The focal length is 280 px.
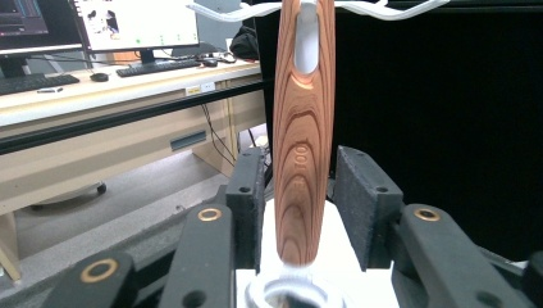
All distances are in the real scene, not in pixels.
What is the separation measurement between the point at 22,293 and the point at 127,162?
0.66 metres

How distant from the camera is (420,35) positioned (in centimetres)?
96.1

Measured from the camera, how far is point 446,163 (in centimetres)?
104.2

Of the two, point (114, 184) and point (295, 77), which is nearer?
point (295, 77)

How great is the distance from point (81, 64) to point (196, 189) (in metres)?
1.01

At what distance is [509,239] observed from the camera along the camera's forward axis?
980mm

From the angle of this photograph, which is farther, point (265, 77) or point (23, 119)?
point (265, 77)

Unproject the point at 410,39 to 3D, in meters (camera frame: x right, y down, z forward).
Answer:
(0.497, -0.412, 0.989)

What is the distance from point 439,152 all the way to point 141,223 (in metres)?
1.46

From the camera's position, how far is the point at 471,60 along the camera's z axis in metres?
0.88

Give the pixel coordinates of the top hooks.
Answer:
(379, 10)

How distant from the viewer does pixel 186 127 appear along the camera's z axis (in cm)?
150.2

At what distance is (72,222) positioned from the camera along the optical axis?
151.3 cm

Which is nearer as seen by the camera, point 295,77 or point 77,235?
point 295,77

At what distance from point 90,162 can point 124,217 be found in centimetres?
42.6

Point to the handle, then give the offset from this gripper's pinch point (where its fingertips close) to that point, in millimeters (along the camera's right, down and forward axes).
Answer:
[301,148], offset (1, -9, -19)

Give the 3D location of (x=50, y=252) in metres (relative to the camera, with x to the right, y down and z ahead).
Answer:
(-1.068, 0.472, 1.332)

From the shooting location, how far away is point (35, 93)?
1.14 m

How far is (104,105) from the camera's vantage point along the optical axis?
45.97 inches
